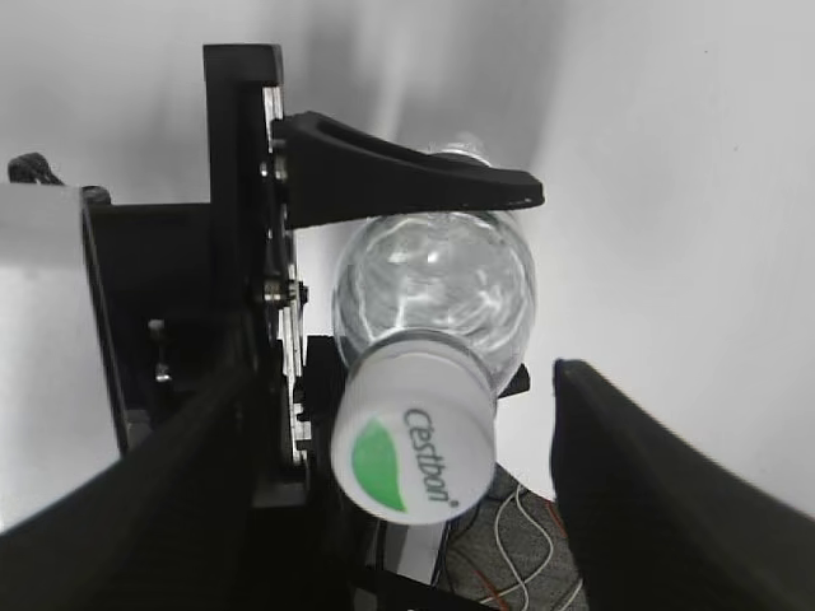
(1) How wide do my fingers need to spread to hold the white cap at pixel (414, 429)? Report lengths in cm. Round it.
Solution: That'd be about 3cm.
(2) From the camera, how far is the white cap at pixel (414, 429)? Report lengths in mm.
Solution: It's roughly 110mm from the lens.
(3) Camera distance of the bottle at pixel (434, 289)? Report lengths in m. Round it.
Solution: About 0.16m.
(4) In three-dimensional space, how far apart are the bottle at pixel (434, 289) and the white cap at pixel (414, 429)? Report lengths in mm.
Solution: Close to 52mm.
